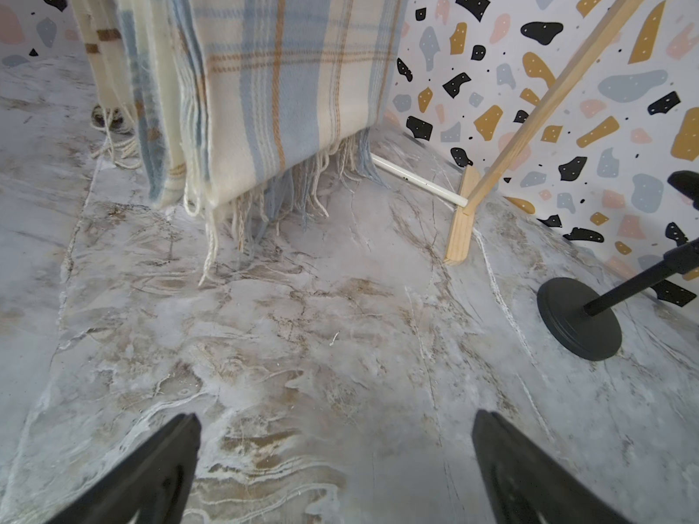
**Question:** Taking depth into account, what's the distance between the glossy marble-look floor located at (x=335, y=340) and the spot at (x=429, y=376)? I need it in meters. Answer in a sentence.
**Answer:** A string stretched from the glossy marble-look floor located at (x=335, y=340) to the spot at (x=429, y=376) would measure 0.107m.

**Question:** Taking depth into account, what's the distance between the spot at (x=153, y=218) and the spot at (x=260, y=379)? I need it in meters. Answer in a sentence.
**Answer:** A string stretched from the spot at (x=153, y=218) to the spot at (x=260, y=379) would measure 0.221m.

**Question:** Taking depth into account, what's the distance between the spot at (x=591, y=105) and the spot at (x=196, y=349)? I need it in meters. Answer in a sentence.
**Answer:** A string stretched from the spot at (x=591, y=105) to the spot at (x=196, y=349) would measure 0.594m.

